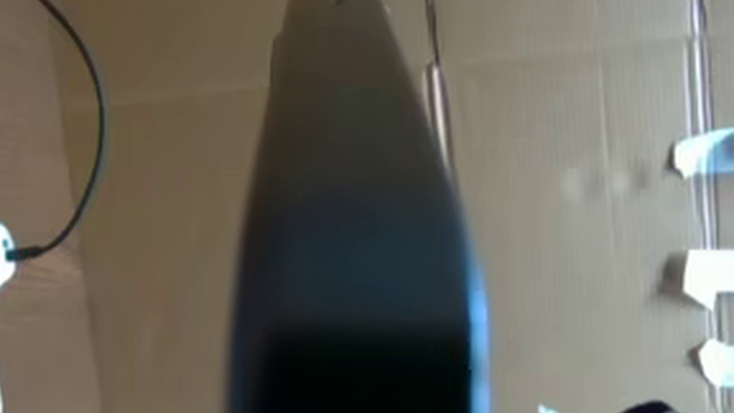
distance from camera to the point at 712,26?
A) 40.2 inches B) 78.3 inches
A) 40.2 inches
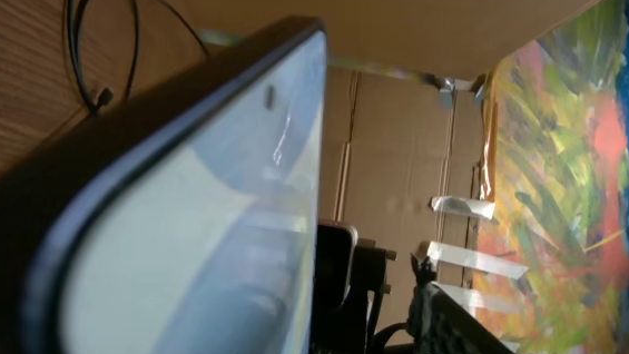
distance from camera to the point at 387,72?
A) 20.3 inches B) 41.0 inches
B) 41.0 inches
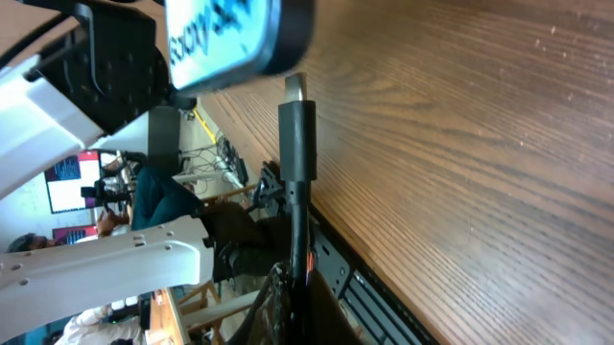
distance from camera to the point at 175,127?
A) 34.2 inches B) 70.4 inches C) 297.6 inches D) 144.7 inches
D) 144.7 inches
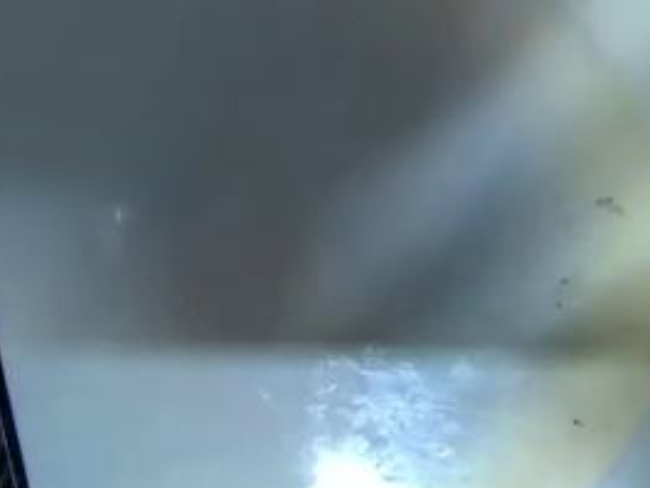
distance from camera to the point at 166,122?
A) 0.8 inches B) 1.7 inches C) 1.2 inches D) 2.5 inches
D) 2.5 inches
